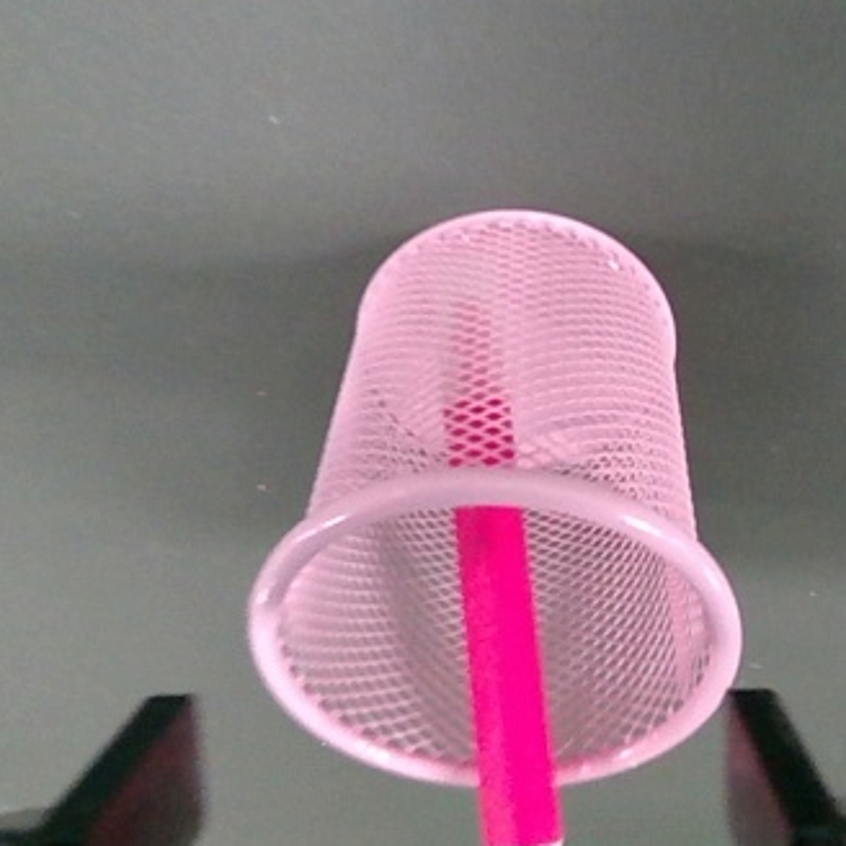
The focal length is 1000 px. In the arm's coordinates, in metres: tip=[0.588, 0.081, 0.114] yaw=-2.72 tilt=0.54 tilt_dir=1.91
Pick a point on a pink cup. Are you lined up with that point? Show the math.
Pink cup: at (548, 349)
Going straight down, the gripper lands at: (483, 594)
Gap right in the picture ≈ 0.012 m
Gap up in the picture ≈ 0.039 m
Picture right, in the arm's axes = (cos(yaw), sin(yaw)) = (cos(-2.72), sin(-2.72)) = (-0.912, -0.409)
Picture up, in the arm's axes = (-sin(yaw), cos(yaw)) = (0.409, -0.912)
Move = gap right · picture right + gap up · picture up = 0.012 · (-0.912, -0.409) + 0.039 · (0.409, -0.912) = (0.005, -0.040) m
Goal = tip + move = (0.588, 0.081) + (0.005, -0.040) = (0.593, 0.041) m
Distance to move = √(0.005² + (-0.040)²) = 0.040 m
Lined up (within 0.02 m)? 0.040 ≥ 0.02, so no
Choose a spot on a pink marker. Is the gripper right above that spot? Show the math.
Pink marker: at (504, 684)
Going straight down, the gripper lands at: (483, 594)
Gap right in the picture ≈ 0.004 m
Gap up in the picture ≈ -0.014 m
Picture right, in the arm's axes = (cos(yaw), sin(yaw)) = (cos(-2.72), sin(-2.72)) = (-0.912, -0.409)
Picture up, in the arm's axes = (-sin(yaw), cos(yaw)) = (0.409, -0.912)
Move = gap right · picture right + gap up · picture up = 0.004 · (-0.912, -0.409) + (-0.014) · (0.409, -0.912) = (-0.009, 0.011) m
Goal = tip + move = (0.588, 0.081) + (-0.009, 0.011) = (0.579, 0.092) m
Distance to move = √((-0.009)² + 0.011²) = 0.014 m
Lined up (within 0.02 m)? 0.014 < 0.02, so yes
